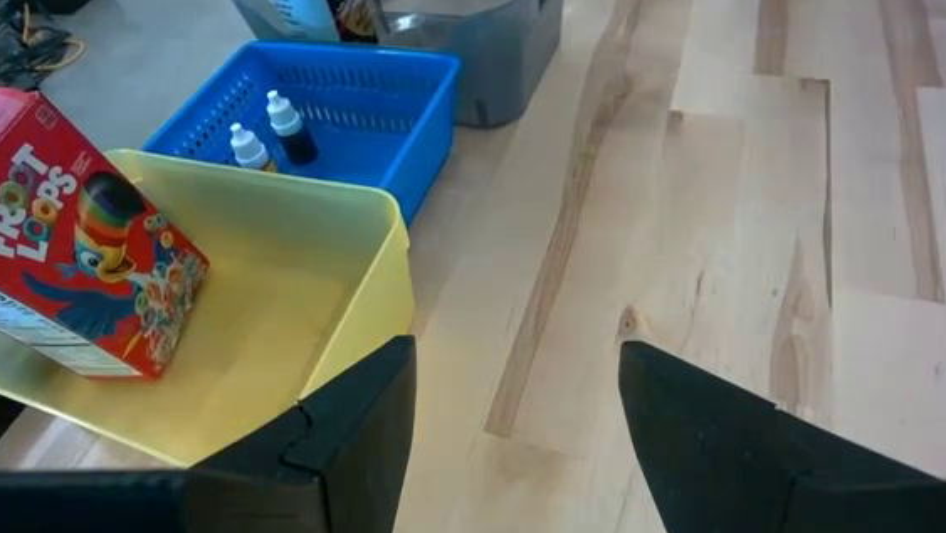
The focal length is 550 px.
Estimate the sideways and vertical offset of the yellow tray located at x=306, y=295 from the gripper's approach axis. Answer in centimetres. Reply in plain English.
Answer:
It's 9.8 cm to the left and 5.8 cm down.
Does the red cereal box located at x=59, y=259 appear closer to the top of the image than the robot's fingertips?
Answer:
Yep.
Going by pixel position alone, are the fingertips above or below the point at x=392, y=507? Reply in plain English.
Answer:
The fingertips appear above the point at x=392, y=507 in the photo.
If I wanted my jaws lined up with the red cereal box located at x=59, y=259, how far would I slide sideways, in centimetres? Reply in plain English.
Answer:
Should be 17.7 cm to the left.
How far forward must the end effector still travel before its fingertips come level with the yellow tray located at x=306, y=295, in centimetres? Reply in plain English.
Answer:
I'd say 16.9 cm.
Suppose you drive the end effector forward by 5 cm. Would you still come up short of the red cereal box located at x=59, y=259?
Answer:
yep
